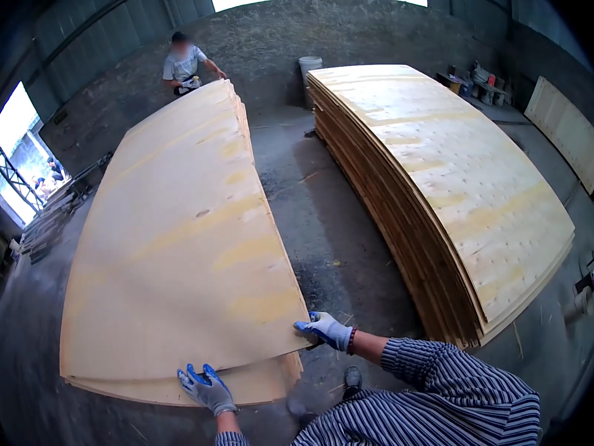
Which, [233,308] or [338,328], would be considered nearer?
[338,328]

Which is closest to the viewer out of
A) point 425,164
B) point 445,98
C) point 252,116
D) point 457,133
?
point 425,164

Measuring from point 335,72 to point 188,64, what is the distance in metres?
1.440

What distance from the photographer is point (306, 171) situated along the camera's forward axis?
84.16 inches

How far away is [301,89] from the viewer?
2732mm

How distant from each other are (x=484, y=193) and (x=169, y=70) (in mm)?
2613

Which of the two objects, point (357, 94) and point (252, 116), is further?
point (252, 116)

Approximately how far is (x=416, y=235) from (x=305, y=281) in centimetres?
80.1

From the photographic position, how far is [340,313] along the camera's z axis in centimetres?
136.5

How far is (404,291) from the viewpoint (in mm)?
1318

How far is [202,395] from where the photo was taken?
40.0 centimetres

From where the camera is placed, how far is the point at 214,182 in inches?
34.13

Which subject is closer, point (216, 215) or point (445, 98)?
point (216, 215)

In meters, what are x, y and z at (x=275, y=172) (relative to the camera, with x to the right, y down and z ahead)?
(-0.210, -0.496, 2.189)

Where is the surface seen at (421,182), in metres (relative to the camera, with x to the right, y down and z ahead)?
(0.576, -0.186, 0.927)

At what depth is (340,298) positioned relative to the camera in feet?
4.579

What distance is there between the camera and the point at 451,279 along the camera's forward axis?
76.3 cm

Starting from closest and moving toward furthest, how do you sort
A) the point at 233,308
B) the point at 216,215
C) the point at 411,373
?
1. the point at 411,373
2. the point at 233,308
3. the point at 216,215

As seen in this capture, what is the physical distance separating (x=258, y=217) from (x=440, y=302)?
3.025 ft

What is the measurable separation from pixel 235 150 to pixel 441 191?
96.0cm

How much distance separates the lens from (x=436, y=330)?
93.8cm

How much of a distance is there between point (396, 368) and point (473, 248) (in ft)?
2.151

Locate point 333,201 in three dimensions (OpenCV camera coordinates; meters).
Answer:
(0.313, -0.181, 1.950)
